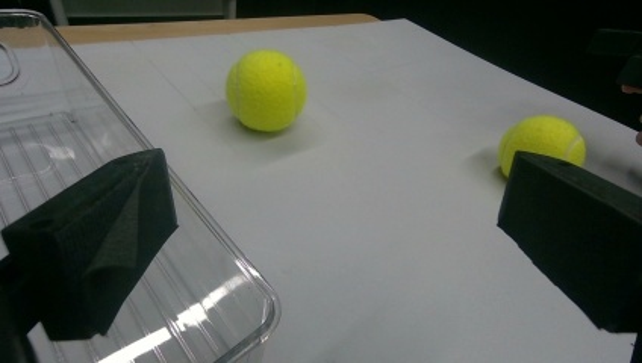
Point (253,76) is how far from the camera?
I'd estimate 363mm.
distance from camera to point (262,77)?
364mm, roughly.
